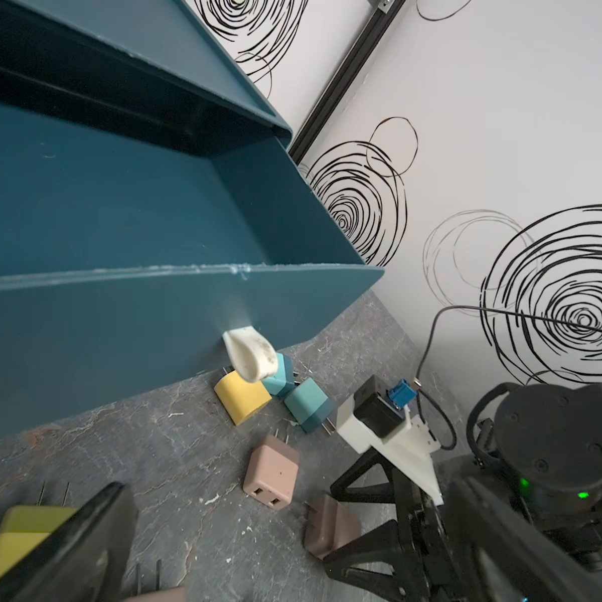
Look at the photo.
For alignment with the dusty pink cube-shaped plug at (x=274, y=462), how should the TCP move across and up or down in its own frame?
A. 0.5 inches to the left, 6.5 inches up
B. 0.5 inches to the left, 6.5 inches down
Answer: B.
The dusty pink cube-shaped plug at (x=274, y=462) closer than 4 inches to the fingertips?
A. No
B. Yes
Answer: A.
